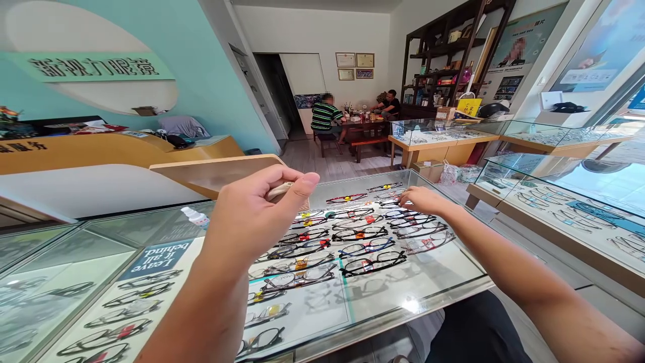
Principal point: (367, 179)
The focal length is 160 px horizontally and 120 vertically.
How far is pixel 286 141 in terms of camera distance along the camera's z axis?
11.930 feet

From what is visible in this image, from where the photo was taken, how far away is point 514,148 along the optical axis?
5.923 feet

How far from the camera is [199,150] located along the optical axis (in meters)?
1.47

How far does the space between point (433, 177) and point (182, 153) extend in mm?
2472

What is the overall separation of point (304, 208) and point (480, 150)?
2.40 meters

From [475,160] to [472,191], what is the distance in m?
1.45

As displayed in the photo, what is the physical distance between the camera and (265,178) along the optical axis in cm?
16.1

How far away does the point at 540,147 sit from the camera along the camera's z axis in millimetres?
1499

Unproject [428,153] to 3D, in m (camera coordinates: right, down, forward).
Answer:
(0.697, -0.399, 1.826)

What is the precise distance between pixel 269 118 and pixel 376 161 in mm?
2187

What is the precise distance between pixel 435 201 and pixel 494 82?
87.90 inches

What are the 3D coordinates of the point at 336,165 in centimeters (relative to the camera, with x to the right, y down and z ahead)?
(-46.6, -27.3, 240.8)

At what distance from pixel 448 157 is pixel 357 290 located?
77.88 inches

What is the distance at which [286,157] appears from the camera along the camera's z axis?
8.975 ft

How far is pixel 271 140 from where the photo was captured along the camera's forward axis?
8.678 ft

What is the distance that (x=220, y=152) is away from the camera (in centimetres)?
148.2

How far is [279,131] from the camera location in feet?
10.20

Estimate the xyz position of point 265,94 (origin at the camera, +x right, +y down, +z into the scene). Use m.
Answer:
(-1.830, -2.029, 2.869)
